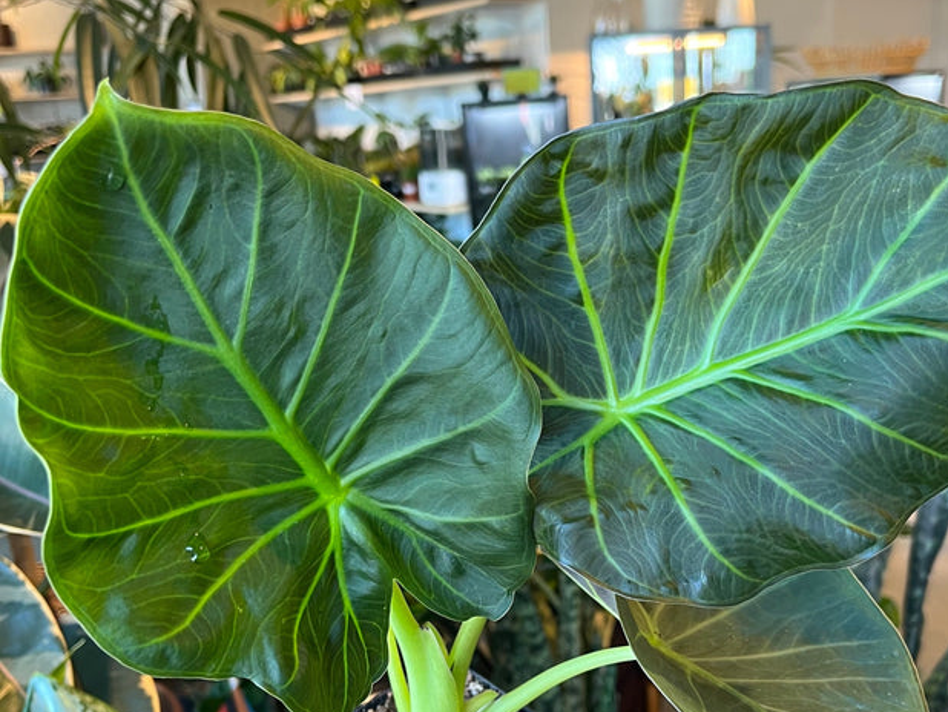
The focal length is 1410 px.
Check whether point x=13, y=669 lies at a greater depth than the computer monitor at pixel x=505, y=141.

no

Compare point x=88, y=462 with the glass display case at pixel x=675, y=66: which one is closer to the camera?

point x=88, y=462

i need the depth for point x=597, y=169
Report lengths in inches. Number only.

60.1

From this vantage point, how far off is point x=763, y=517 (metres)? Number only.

1.512

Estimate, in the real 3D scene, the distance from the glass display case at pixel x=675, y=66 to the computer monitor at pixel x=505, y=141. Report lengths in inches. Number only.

26.3

